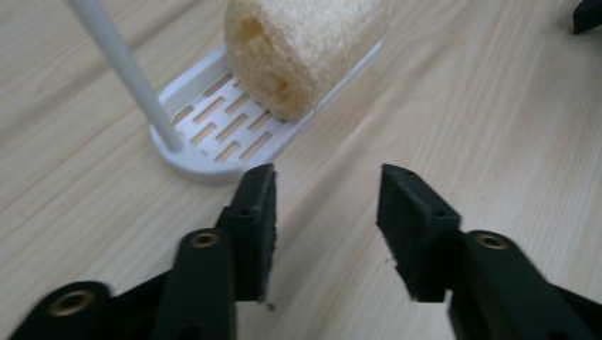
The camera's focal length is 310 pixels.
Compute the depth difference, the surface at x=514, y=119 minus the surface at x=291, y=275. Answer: 1.7 inches
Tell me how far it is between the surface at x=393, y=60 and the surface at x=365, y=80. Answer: 1.1 inches
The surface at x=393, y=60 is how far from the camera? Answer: 8.0 inches
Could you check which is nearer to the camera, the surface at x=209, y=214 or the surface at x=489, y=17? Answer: The surface at x=209, y=214
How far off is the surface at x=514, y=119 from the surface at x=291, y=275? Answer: 6.3 inches
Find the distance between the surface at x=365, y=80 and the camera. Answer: 7.6 inches
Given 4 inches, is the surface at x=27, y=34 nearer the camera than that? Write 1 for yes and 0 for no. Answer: 0
